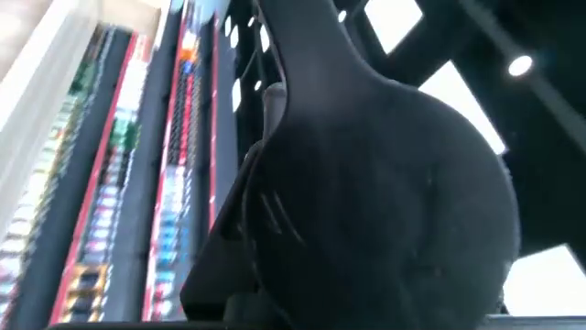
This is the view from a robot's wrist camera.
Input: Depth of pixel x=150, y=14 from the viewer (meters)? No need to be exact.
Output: Depth: 0.92m.
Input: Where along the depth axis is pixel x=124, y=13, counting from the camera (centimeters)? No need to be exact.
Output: Its depth is about 91cm.
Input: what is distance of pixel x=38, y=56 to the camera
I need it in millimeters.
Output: Close to 498mm.
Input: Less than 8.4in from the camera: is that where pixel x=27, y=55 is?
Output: Nope.
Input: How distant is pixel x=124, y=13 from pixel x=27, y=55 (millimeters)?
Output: It comes to 508mm.
